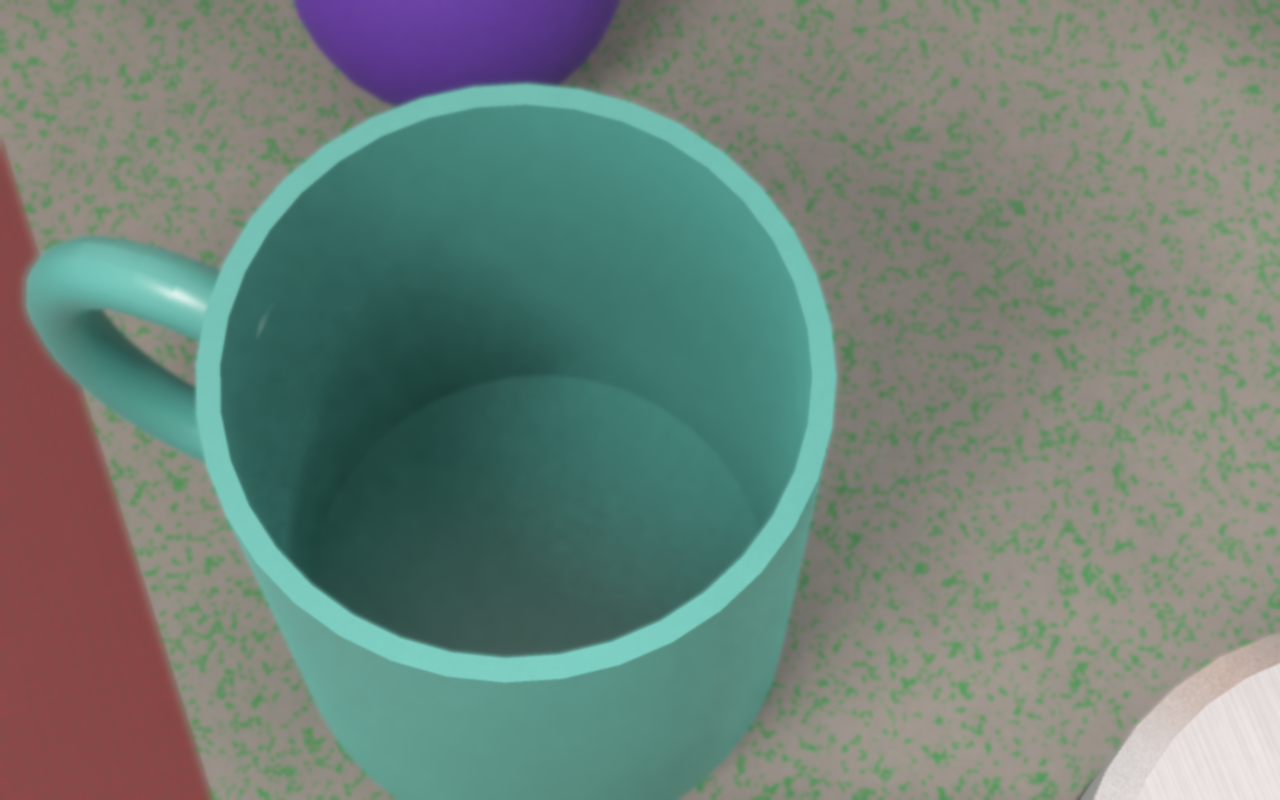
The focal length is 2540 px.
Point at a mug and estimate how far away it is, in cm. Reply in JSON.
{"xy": [496, 433], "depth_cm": 41.2}
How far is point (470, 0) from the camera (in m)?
0.39
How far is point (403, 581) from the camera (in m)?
0.40
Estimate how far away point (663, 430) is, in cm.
41.2
